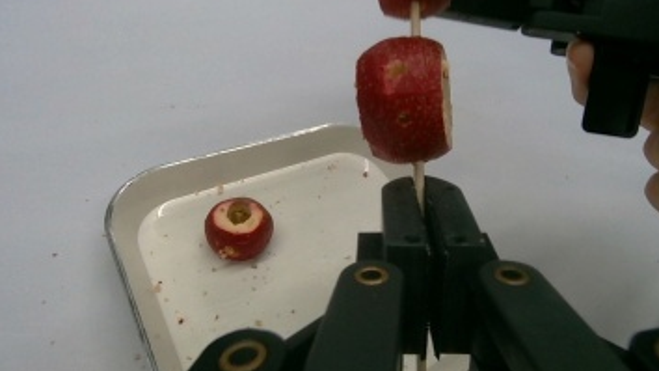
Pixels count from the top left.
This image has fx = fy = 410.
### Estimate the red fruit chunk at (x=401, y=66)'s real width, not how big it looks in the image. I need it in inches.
0.8 in.

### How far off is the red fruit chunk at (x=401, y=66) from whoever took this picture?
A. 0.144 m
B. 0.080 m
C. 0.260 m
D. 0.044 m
B. 0.080 m

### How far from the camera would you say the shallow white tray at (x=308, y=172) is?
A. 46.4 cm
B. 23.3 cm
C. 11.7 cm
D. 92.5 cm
B. 23.3 cm

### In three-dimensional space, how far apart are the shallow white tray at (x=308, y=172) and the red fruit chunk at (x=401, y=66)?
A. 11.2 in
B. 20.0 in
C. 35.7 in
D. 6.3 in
D. 6.3 in

